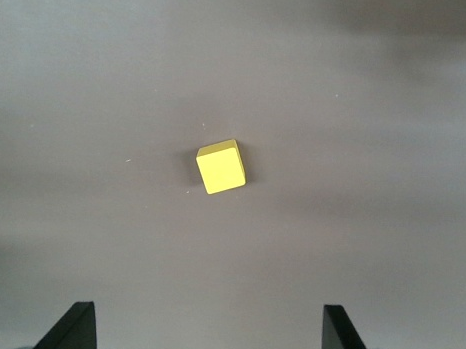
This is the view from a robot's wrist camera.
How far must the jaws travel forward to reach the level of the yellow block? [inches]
12.2 in.
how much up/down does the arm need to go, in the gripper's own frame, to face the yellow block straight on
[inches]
Up by 1.5 in.
